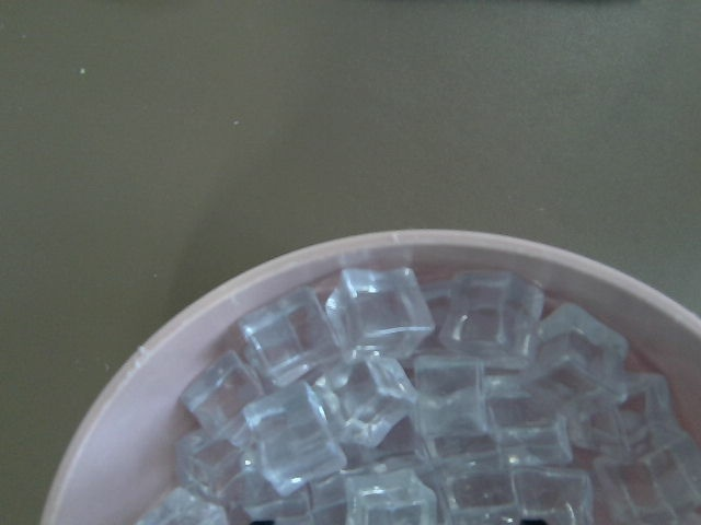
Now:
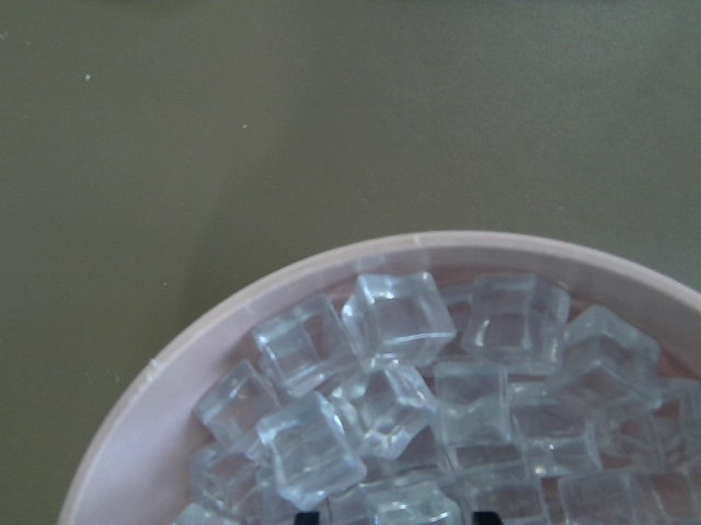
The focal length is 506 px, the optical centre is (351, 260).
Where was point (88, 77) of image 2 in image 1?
[82, 71]
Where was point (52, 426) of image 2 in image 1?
[41, 412]
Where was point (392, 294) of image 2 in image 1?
[375, 289]
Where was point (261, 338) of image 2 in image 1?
[247, 329]
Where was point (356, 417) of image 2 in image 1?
[338, 406]
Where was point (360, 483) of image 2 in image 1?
[341, 470]
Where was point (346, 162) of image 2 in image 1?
[334, 160]
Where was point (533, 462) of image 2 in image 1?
[508, 452]
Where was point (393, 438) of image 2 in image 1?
[373, 426]
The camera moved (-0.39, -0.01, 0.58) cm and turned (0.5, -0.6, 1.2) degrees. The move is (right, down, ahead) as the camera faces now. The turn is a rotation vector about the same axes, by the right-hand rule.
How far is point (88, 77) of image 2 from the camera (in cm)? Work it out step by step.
In image 1: (82, 71)
Lens distortion: small
Corrected for the turn = (82, 71) rotated by (-0.5, 0.6, -1.2) degrees = (86, 83)
Shift in y = 83 - 77 = 6 px, too small to triangulate
Estimated depth ~ 22.8 cm
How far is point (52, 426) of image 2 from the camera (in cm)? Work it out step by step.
In image 1: (41, 412)
Lens distortion: small
Corrected for the turn = (41, 412) rotated by (-0.5, 0.6, -1.2) degrees = (51, 422)
Shift in y = 422 - 426 = -4 px, too small to triangulate
Estimated depth ~ 23.0 cm
